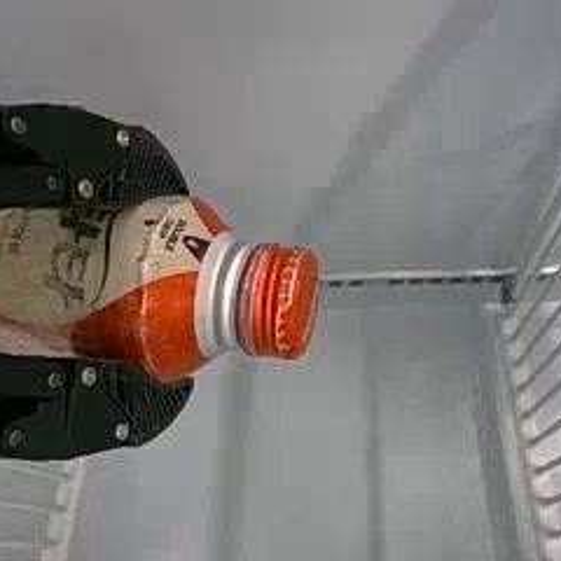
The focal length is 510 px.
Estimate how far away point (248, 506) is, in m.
0.319
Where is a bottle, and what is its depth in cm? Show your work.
Pixel: (134, 286)
Edge pixels: (120, 211), (120, 358)
Size in the image = 358 - 211 = 147 px
Actual size ~ 4.1 cm
Distance from the camera = focal length * actual size / size in the image = 510 * 4.1 / 147 = 14.2 cm
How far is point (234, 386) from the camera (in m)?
0.352
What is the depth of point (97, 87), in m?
0.208
